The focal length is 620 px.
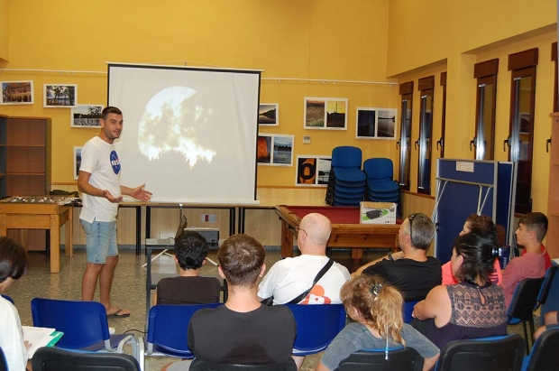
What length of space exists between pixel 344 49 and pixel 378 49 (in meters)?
0.55

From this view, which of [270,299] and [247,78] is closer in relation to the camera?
[270,299]

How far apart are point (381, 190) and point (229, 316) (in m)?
6.94

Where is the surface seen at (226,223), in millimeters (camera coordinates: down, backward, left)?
(579, -9531, 807)

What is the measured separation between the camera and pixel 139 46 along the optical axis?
936 centimetres

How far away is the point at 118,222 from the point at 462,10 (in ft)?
18.5

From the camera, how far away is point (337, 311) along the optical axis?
3.24 metres

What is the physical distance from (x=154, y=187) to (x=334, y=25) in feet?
12.5

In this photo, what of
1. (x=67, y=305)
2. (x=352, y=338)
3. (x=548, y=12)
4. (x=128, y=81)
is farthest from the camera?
(x=128, y=81)

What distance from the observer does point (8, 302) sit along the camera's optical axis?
94.1 inches

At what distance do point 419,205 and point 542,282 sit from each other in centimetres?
476

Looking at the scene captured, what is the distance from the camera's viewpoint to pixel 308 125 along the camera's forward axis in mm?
9703

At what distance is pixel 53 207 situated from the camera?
7258mm

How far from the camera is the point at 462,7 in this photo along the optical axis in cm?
743

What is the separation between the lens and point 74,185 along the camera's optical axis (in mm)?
9250

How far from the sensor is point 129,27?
933 centimetres

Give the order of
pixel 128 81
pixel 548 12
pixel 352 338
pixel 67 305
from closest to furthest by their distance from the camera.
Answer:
pixel 352 338
pixel 67 305
pixel 548 12
pixel 128 81

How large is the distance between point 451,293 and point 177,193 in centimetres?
626

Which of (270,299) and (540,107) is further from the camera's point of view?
(540,107)

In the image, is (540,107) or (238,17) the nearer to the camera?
(540,107)

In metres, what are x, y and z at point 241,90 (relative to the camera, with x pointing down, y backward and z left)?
(-1.32, -8.70, 0.53)

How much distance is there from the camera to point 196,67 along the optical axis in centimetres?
879

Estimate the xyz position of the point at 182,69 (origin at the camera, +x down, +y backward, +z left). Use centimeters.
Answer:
(-161, -864, 134)
